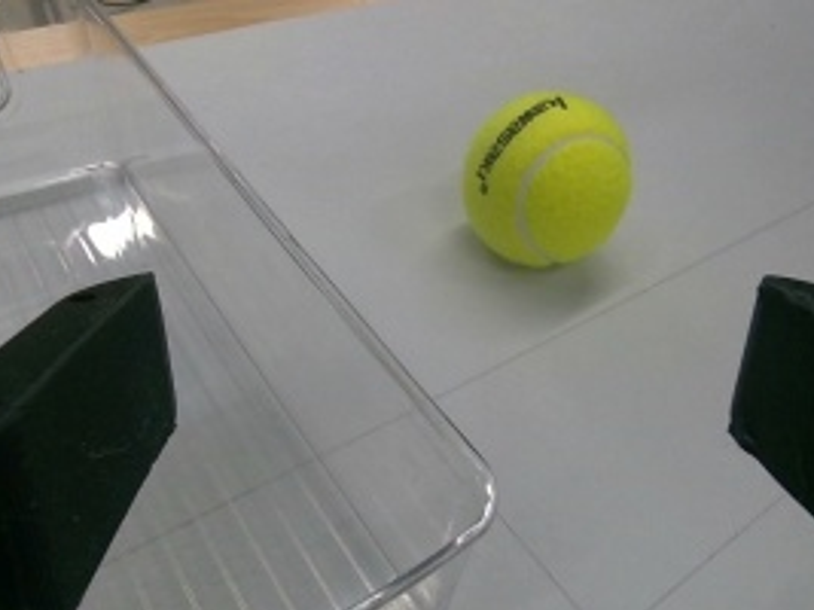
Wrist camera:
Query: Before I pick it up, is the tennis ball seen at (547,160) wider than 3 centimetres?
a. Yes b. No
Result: a.
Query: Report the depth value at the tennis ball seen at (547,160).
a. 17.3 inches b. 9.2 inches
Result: b.
